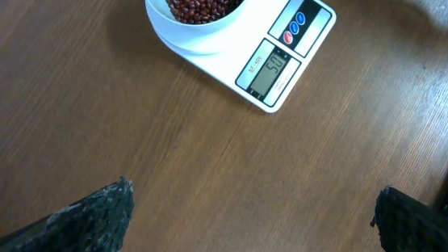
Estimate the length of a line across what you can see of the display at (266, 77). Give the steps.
True span ≈ 5.1 cm
Edge pixels: (256, 92), (280, 57)
Span in the image = √((280 − 256)² + (92 − 57)²) = 42 px
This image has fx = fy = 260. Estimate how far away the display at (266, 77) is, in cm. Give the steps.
Distance from the camera = focal length × true span ÷ span in the image = 260 × 5.1 ÷ 42 = 31.6 cm
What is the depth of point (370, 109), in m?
0.33
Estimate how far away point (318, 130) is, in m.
0.33
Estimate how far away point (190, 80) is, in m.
0.34
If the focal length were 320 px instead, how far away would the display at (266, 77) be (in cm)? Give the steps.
Distance from the camera = focal length × true span ÷ span in the image = 320 × 5.1 ÷ 42 = 38.9 cm
